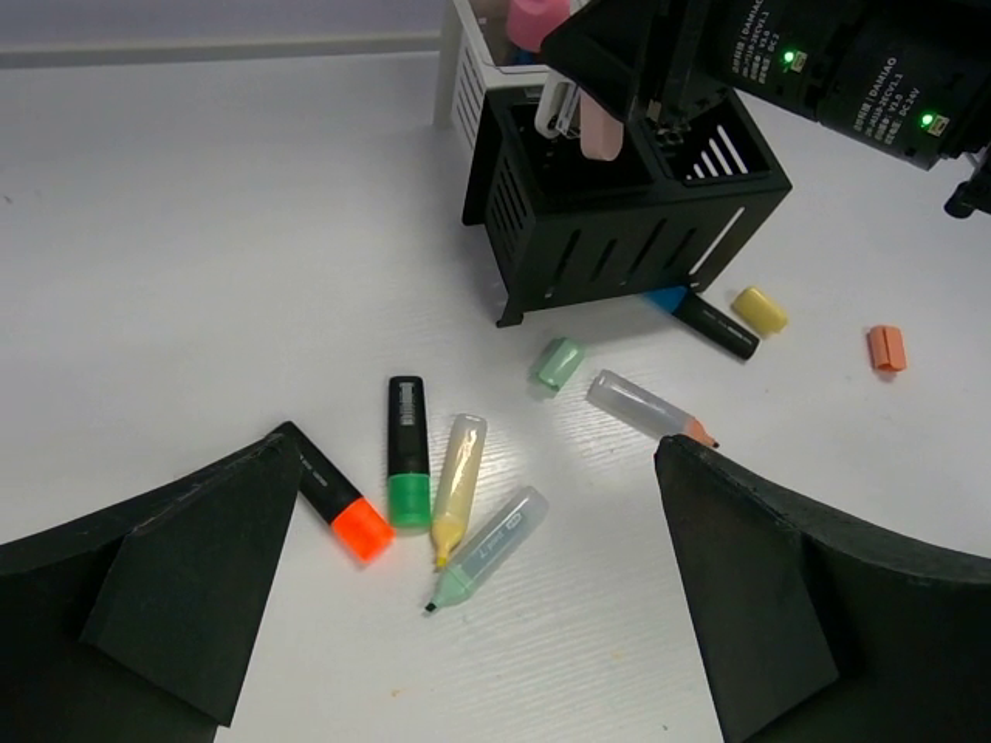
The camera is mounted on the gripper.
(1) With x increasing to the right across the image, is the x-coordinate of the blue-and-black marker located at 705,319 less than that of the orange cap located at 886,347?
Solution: yes
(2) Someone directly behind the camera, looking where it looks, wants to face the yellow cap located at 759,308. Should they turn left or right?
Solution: right
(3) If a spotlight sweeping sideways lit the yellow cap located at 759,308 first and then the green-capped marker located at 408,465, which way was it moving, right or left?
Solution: left
